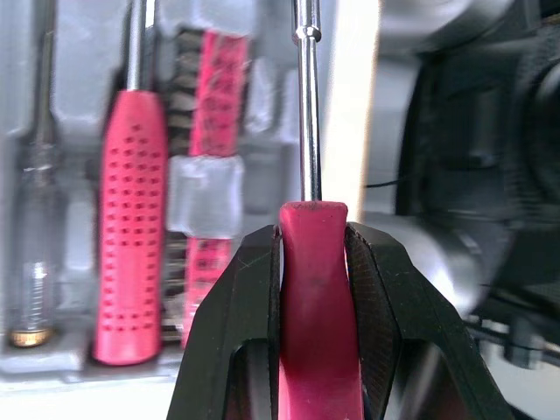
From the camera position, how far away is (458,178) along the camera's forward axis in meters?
0.267

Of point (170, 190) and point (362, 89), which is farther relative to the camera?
point (362, 89)

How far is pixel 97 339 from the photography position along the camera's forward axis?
0.124 metres

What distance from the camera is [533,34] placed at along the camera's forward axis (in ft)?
0.785

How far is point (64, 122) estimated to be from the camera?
0.118 metres

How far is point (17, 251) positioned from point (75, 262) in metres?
0.018

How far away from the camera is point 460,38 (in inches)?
10.77

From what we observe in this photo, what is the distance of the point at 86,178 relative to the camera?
126 mm

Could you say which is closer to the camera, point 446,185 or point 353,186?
point 353,186

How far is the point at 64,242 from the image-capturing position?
0.125 metres

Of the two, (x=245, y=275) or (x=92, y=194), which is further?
(x=92, y=194)

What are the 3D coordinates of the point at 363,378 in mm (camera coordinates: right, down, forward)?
(18, 38, 75)

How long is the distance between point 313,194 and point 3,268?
4.22 inches

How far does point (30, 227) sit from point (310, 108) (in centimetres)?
10.5

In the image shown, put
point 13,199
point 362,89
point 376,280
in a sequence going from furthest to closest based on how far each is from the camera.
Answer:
1. point 362,89
2. point 13,199
3. point 376,280

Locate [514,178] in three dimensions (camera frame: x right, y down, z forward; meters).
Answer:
(0.160, -0.020, 0.235)

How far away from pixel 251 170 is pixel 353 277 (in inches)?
3.03

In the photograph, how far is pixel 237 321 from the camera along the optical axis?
0.061m

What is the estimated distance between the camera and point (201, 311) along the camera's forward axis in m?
0.064

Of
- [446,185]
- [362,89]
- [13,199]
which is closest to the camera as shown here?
[13,199]

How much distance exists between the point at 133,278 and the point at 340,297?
0.275ft

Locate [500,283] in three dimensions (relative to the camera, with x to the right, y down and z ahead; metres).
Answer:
(0.177, 0.061, 0.276)
